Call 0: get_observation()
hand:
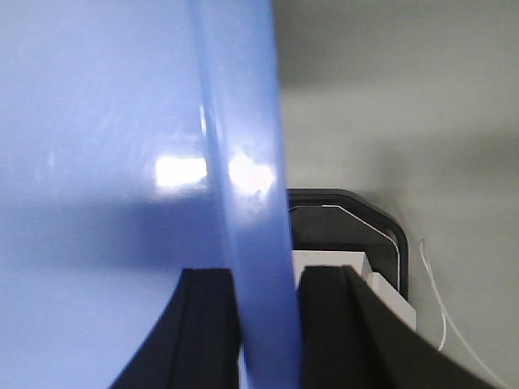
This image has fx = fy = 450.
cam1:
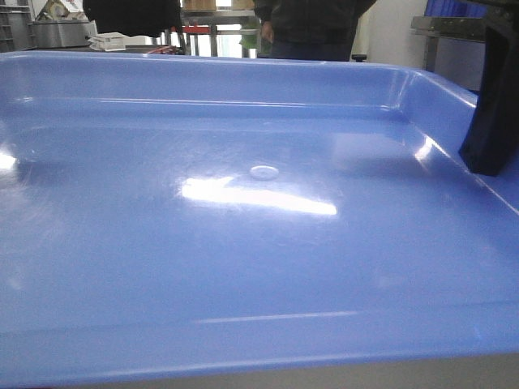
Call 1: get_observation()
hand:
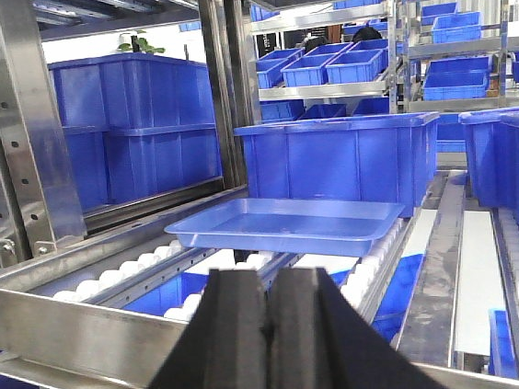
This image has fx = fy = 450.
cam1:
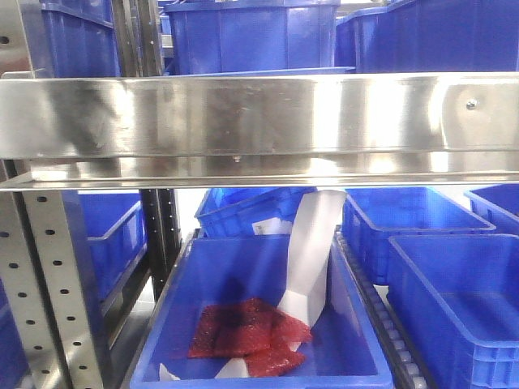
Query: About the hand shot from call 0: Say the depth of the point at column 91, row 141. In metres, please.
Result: 0.128 m
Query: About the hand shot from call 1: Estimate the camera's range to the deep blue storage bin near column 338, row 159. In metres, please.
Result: 0.769 m
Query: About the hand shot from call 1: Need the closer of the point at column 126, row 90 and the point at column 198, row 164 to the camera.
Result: the point at column 126, row 90
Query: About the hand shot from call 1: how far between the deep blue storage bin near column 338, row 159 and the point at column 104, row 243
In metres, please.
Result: 0.402 m
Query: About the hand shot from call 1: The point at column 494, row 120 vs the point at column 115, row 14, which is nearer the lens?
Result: the point at column 494, row 120
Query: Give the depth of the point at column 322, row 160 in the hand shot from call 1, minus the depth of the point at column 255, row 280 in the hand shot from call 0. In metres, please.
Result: 0.684 m
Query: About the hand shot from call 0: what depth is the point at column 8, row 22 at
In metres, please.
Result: 0.123 m
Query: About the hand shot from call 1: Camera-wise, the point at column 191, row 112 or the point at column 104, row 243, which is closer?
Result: the point at column 104, row 243
